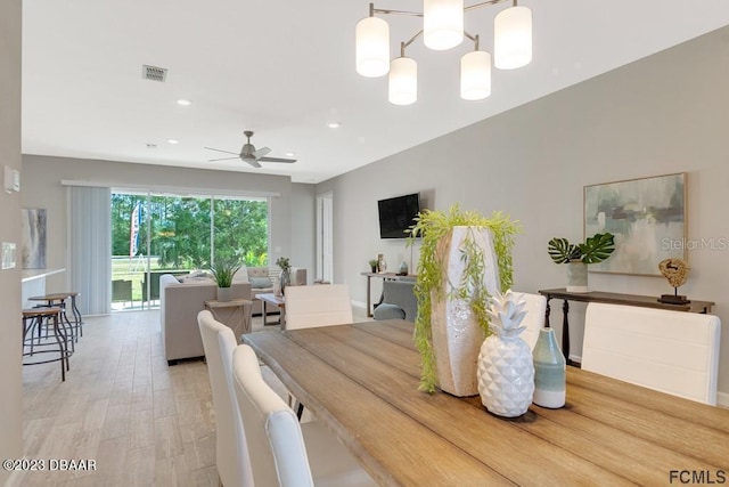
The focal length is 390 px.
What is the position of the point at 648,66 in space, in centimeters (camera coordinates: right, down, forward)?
(228, -142, 316)

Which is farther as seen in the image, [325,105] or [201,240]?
[201,240]

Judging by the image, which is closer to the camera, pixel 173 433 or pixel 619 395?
pixel 619 395

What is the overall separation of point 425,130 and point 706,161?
2981 mm

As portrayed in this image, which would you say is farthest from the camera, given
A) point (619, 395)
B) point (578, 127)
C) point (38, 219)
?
point (38, 219)

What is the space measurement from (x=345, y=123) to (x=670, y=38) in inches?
123

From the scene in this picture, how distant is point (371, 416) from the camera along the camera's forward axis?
3.29 feet

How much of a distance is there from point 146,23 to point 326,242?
6613 mm

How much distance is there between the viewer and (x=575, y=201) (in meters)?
3.72

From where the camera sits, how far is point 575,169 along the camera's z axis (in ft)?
12.2

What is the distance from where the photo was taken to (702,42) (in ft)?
9.33

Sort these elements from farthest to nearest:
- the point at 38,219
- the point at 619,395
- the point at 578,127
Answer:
the point at 38,219
the point at 578,127
the point at 619,395

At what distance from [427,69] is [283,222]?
550 centimetres

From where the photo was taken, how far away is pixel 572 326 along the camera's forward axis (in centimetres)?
372

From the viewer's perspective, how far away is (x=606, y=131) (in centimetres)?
346

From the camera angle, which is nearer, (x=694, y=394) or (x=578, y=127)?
(x=694, y=394)

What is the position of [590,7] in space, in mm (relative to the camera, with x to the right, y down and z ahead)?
(1391, -1451, 2422)

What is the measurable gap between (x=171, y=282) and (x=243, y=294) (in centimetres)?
80

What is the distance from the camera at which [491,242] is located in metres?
1.19

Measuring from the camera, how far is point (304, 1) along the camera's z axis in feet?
7.84

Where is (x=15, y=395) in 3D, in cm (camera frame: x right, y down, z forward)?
(-168, 73, 189)

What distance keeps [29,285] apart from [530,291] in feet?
20.2

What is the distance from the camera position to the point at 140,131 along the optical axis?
5.07 m
